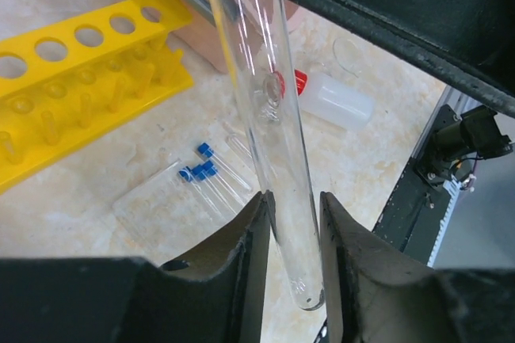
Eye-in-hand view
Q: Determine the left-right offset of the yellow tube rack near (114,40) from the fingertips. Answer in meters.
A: Roughly 0.159 m to the left for the yellow tube rack near (114,40).
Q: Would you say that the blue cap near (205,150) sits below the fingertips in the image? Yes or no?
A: No.
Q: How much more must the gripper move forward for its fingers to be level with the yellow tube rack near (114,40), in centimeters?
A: 19.1 cm ahead.
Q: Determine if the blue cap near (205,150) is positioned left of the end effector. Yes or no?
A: yes
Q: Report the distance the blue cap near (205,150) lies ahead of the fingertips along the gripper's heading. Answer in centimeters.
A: 18.4 cm along the approach axis.
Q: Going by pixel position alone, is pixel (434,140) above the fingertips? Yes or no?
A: Yes.
